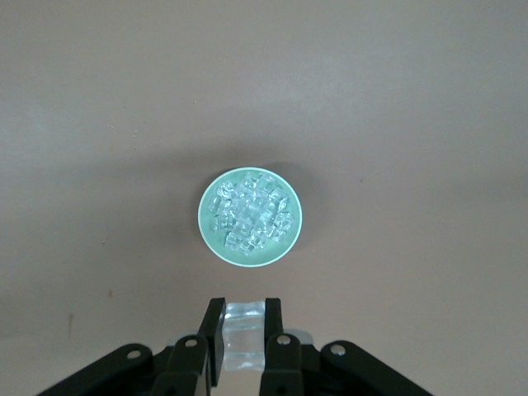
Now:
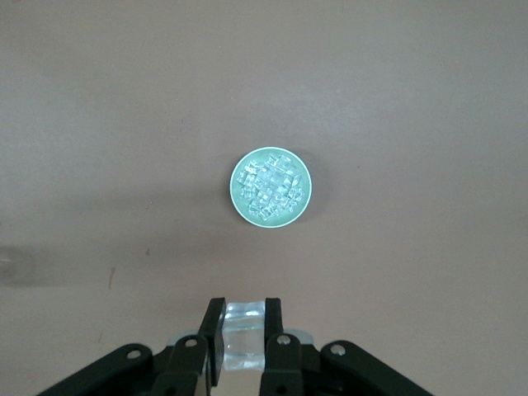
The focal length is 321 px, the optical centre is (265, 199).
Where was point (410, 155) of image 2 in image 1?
[427, 162]
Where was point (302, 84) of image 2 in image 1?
[285, 79]
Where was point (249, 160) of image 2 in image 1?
[222, 183]
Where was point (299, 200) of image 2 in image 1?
[288, 229]
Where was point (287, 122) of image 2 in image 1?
[268, 129]
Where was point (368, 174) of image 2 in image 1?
[374, 189]
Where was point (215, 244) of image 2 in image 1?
[190, 282]
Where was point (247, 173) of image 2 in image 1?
[220, 199]
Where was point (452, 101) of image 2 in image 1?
[481, 90]
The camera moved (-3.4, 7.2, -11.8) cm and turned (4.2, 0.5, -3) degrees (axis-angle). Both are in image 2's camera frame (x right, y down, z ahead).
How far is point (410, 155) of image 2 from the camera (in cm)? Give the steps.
Same point in image 1: (427, 162)
Lens distortion: small
With the camera's turn undone = (427, 162) rotated by (-4.2, -0.5, 3) degrees = (424, 194)
Disparity in y = 194 − 155 = 39 px
Pixels from centre = 194 − 199 = -5 px
Depth = (focal length × move down − pixels from centre × move ahead) ÷ disparity = (321 × 7.2 − (-5) × (-11.8)) ÷ 39 = (2311.2 − 59) ÷ 39 = 2252.2 ÷ 39 = 57.7 cm
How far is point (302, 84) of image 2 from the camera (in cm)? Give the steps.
Same point in image 1: (285, 79)
Lens distortion: small
With the camera's turn undone = (285, 79) rotated by (-4.2, -0.5, 3) degrees = (287, 106)
Disparity in y = 106 − 84 = 22 px
Pixels from centre = 106 − 199 = -93 px
Depth = (focal length × move down − pixels from centre × move ahead) ÷ disparity = (321 × 7.2 − (-93) × (-11.8)) ÷ 22 = (2311.2 − 1097.4) ÷ 22 = 1213.8 ÷ 22 = 55.2 cm
